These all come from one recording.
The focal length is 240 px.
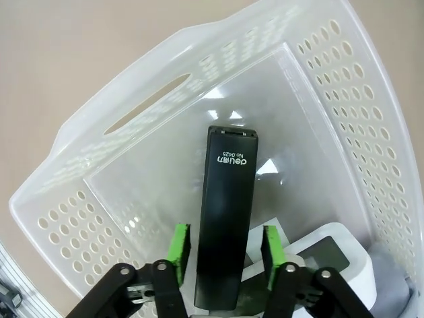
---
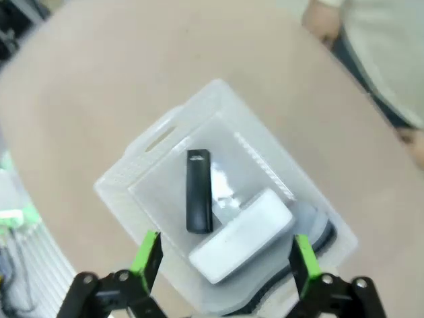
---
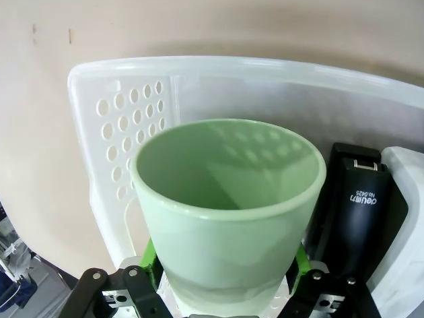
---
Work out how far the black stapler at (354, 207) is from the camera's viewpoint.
11.0 cm.

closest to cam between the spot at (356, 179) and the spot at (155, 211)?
The spot at (155, 211).

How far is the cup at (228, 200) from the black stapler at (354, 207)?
7.0 cm.

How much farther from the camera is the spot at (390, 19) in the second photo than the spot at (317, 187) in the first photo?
7.4 cm.

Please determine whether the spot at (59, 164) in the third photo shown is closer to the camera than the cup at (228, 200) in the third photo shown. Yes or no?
No.

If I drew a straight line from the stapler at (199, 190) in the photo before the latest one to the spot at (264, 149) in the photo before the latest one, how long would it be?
10.3 cm.

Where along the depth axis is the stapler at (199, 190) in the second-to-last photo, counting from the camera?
31.2 cm.

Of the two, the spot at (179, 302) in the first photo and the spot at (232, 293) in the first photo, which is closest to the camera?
The spot at (179, 302) in the first photo.

